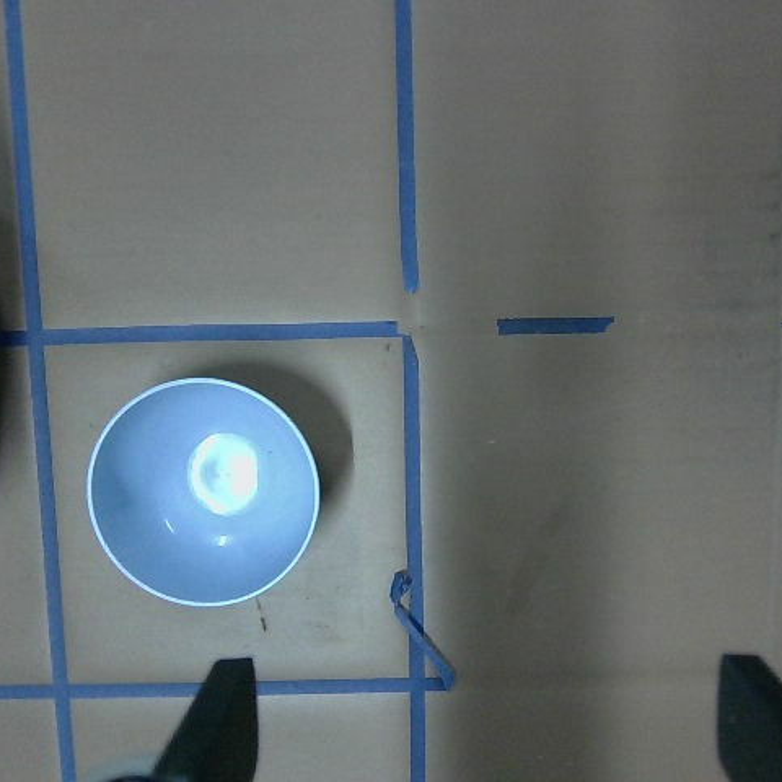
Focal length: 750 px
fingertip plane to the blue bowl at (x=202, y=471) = 33 centimetres
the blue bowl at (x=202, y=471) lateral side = Left
